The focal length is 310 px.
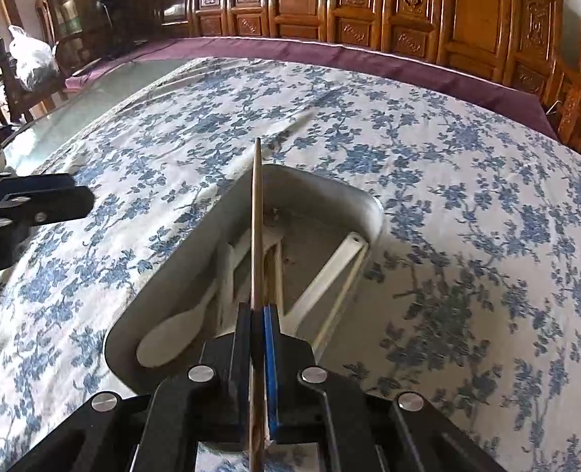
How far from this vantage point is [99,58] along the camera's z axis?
1218 millimetres

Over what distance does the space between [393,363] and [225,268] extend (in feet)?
0.499

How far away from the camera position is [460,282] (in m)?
0.247

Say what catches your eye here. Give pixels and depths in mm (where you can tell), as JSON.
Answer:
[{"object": "brown chopstick", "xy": [256, 220]}, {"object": "grey metal tray", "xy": [364, 205], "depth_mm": 244}, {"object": "plastic bag", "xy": [30, 55], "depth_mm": 1051}, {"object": "white spoon", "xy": [168, 341], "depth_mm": 204}]

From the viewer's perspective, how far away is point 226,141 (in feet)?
1.288

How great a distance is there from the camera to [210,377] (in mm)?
74

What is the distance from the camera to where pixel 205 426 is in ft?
0.210

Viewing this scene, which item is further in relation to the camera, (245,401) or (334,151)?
(334,151)

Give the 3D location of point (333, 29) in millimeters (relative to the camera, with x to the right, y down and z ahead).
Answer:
(195, -822, 1037)

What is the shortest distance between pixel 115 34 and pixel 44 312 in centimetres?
167.2

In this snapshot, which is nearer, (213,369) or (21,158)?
(213,369)

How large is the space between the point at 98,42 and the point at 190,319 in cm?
176.0

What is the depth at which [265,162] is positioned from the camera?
0.359m

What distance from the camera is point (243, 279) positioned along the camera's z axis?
0.820 ft

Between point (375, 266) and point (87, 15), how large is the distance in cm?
193.7

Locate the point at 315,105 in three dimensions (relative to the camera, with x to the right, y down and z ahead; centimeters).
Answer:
(4.1, -19.9, 44.6)

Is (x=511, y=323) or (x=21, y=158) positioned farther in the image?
(x=21, y=158)

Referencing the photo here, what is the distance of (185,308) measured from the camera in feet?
0.755
